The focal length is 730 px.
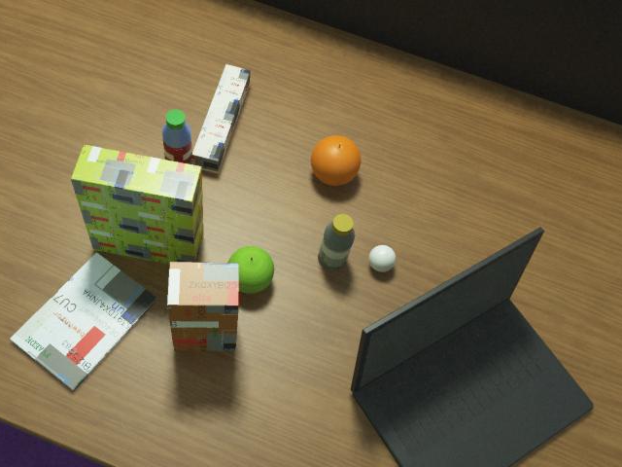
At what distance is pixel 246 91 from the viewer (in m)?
1.327

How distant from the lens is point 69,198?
1.186 metres

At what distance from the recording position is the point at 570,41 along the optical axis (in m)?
1.277

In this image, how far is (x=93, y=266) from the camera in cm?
112.5

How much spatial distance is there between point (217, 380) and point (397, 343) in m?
0.271

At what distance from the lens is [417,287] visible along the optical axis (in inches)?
46.56

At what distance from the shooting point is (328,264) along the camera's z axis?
1161 mm

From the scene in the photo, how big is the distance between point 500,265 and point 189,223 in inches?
17.21

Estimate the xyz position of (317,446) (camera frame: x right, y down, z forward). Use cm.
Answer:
(0.9, 30.2, 104.3)

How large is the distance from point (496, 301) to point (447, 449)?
241 millimetres

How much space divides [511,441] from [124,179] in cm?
66.2

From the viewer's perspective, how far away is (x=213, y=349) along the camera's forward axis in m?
1.086

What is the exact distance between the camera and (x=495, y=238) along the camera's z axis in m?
1.243

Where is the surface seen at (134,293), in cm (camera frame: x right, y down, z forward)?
(-27.1, 9.2, 111.1)

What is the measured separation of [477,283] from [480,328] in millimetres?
144

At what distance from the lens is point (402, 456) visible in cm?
103.8

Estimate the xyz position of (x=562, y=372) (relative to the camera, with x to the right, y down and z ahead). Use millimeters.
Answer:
(381, 210, 1129)

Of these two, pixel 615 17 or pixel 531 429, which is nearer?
pixel 531 429

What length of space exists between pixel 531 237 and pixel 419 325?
0.195 meters

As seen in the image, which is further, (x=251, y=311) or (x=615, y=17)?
(x=615, y=17)
